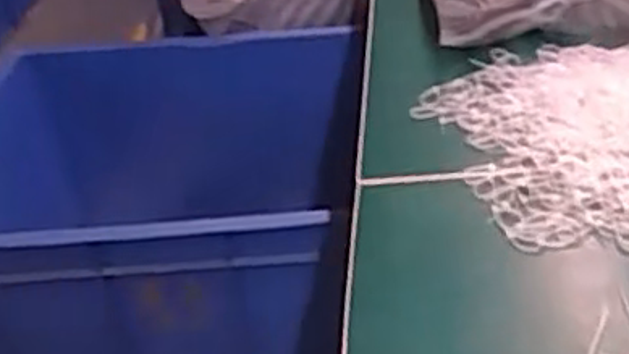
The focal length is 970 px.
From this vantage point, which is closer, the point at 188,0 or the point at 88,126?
the point at 88,126

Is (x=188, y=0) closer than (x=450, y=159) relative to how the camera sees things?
No

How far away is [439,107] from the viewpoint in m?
0.731

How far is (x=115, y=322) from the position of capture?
101.3 cm

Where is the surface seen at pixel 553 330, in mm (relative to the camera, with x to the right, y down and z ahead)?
(128, 82, 520)

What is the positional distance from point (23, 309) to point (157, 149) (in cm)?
38.0

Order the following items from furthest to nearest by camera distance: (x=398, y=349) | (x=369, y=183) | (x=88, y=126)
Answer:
(x=88, y=126), (x=369, y=183), (x=398, y=349)

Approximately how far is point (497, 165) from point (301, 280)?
36.1 cm

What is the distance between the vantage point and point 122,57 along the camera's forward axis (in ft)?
4.209

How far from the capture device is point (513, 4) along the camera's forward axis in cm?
78.4

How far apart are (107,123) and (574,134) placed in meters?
0.800

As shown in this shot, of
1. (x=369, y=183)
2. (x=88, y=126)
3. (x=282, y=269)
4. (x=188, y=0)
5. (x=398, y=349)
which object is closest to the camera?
(x=398, y=349)

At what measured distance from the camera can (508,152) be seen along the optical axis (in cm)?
66.3

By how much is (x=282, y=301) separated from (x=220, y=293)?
2.38 inches

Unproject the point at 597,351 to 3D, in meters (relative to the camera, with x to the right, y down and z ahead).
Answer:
(0.148, 0.091, 0.505)

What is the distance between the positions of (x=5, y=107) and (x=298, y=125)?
14.48 inches

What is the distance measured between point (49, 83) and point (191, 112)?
7.13 inches

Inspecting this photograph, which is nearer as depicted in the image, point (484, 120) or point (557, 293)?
point (557, 293)

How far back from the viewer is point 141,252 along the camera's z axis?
0.948m

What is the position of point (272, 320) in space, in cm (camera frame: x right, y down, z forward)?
(-4.0, 14.3, 100.9)

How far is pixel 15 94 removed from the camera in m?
1.289

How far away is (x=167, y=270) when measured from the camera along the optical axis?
96.3 centimetres

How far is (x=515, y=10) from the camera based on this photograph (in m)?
0.782
